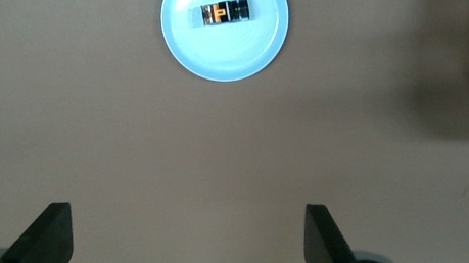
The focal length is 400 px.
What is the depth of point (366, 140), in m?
0.606
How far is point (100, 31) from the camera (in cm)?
60.8
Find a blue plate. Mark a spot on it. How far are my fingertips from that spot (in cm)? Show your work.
Where the fingertips would meet: pixel (188, 226), depth ~ 16.4 cm
Blue plate: pixel (234, 51), depth ~ 59.3 cm
Forward = object depth - fingertip depth = 59.3 - 16.4 = 42.9 cm
Right of the fingertips ~ 4.1 cm
Down from the fingertips ~ -10.0 cm
Straight-line distance = sqrt(forward**2 + right**2 + down**2) = sqrt(42.9**2 + 4.1**2 + (-10.0)**2) = 44.2 cm
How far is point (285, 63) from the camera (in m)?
0.597
